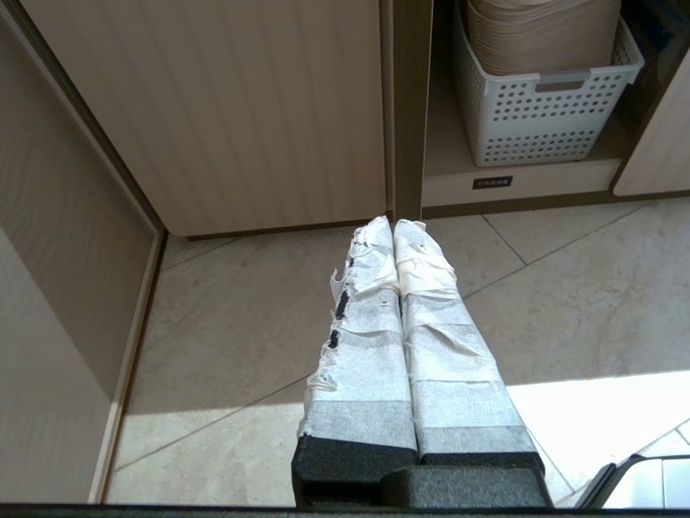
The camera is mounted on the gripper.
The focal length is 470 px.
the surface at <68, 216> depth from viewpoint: 26.3 inches
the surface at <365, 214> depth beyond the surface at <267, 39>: 11.2 inches
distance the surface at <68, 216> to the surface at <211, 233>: 10.7 inches
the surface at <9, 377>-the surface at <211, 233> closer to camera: the surface at <9, 377>
